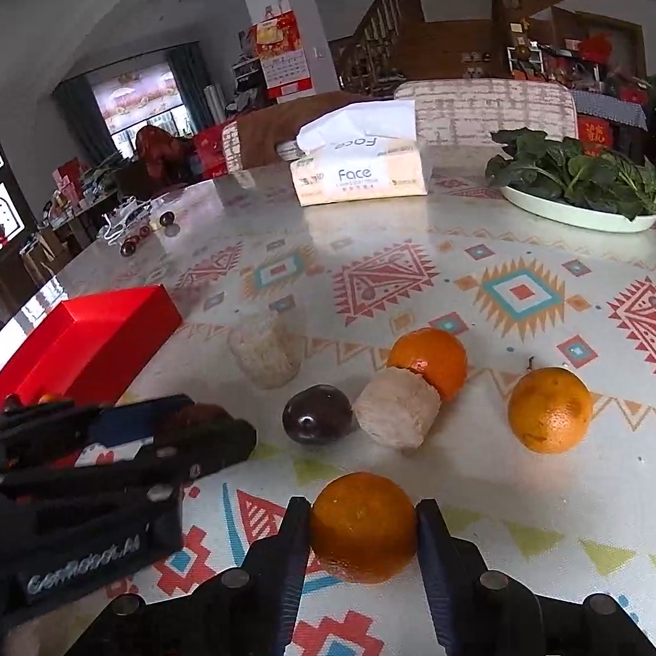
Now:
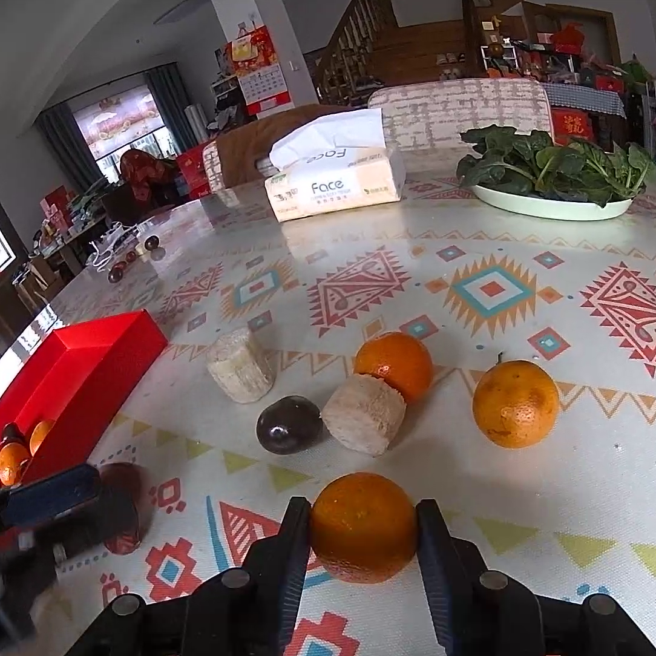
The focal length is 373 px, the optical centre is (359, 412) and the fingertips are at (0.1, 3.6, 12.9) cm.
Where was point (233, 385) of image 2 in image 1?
[257, 369]
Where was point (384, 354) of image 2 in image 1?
[422, 349]
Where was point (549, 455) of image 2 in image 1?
[578, 463]
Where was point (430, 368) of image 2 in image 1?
[465, 367]
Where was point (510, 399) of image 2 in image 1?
[549, 405]
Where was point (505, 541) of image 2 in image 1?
[533, 546]
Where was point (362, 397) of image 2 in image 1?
[401, 391]
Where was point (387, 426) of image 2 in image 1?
[422, 423]
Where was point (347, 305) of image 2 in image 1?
[375, 296]
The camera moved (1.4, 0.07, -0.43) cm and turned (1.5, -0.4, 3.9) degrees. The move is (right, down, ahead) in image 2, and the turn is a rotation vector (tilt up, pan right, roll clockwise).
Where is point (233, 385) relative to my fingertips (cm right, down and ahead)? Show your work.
Match in image 1: (257, 369)
Lens distortion: small
Without the rotation = (257, 369) rotated by (-1.5, 0.4, -3.9) degrees = (258, 386)
Disparity in x = 258 − 233 = 25 px
Pixels from centre = 258 − 359 = -101 px
Depth = (focal length × move right − pixels from centre × move ahead) / disparity = (373 × 1.4 − (-101) × (-0.43)) / 25 = (522.2 − 43.43) / 25 = 478.77 / 25 = 19.2 cm
Right of the camera ≈ -6.7 cm
Down from the camera ≈ -1.4 cm
Offset = (right, down, depth) − fingertips = (-6.7, -1.4, 19.2) − (0.1, 3.6, 12.9) = (-6.8, -5.0, 6.3) cm
Between the fingers? no
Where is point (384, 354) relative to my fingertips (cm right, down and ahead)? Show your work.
Match in image 1: (422, 349)
Lens distortion: small
Without the rotation = (422, 349) rotated by (-1.5, 0.4, -3.9) degrees = (420, 355)
Disparity in x = 420 − 384 = 36 px
Pixels from centre = 420 − 359 = 61 px
Depth = (focal length × move right − pixels from centre × move ahead) / disparity = (373 × 1.4 − 61 × (-0.43)) / 36 = (522.2 − (-26.23)) / 36 = 548.43 / 36 = 15.2 cm
Right of the camera = (x − centre x) × depth / focal length = (384 − 359) × 15.2 / 373 = 1.0 cm
Down from the camera = (y − centre y) × depth / focal length = (354 − 412) × 15.2 / 373 = -2.4 cm
Offset = (right, down, depth) − fingertips = (1.0, -2.4, 15.2) − (0.1, 3.6, 12.9) = (0.9, -6.0, 2.3) cm
Between the fingers? no
